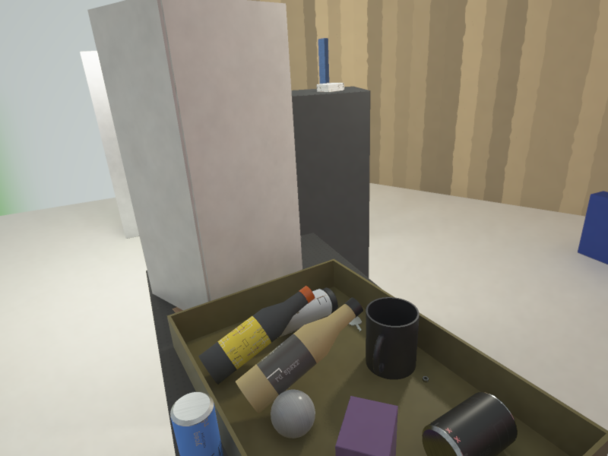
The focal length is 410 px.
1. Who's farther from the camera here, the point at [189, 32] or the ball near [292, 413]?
The point at [189, 32]
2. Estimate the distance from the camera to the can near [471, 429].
526 mm
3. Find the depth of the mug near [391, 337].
676 mm
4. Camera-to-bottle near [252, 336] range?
716 mm
